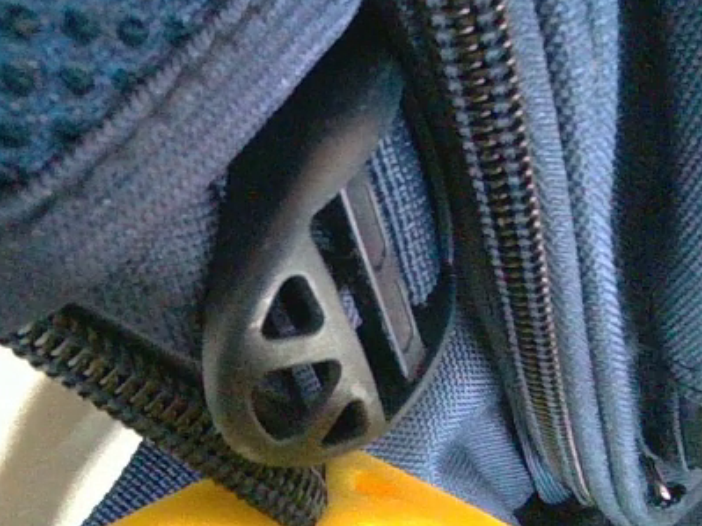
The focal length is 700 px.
pixel (122, 109) depth value	5.6cm.
nearer to lens (pixel (46, 430) / pixel (208, 83))	Pixel (208, 83).
pixel (153, 350) camera range	7.0cm.
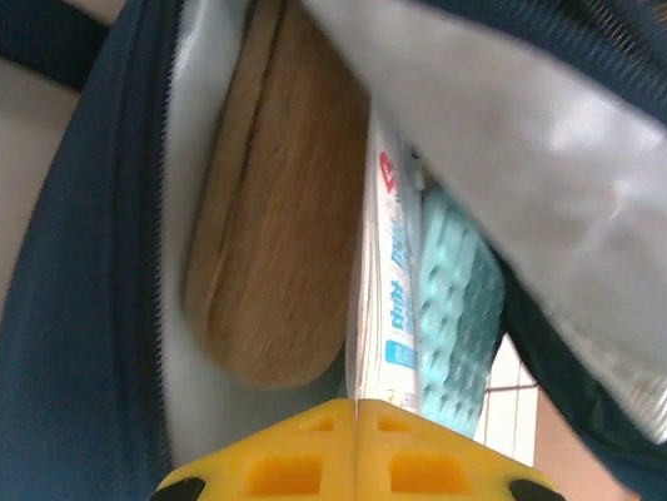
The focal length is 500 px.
pixel (265, 447) depth value	7.3cm.
nearer to lens (pixel (33, 400) / pixel (58, 142))	Pixel (33, 400).
pixel (392, 381) camera range	11.3cm.
